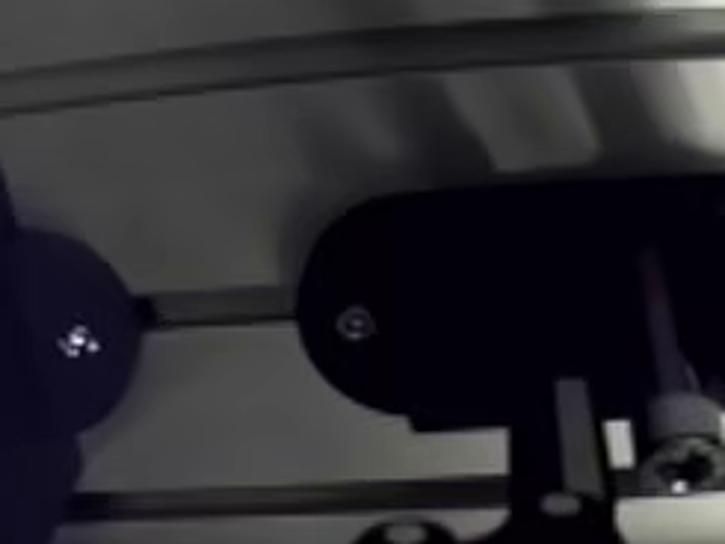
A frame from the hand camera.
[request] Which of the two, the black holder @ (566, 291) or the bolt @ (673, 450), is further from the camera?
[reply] the black holder
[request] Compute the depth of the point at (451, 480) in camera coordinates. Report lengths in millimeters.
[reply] 250 millimeters
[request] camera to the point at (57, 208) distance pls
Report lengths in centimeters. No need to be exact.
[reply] 22 centimeters
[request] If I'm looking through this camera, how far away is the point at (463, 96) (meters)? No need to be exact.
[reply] 0.21 meters
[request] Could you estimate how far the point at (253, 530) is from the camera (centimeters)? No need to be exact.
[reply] 26 centimeters
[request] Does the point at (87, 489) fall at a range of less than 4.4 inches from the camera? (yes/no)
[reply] no
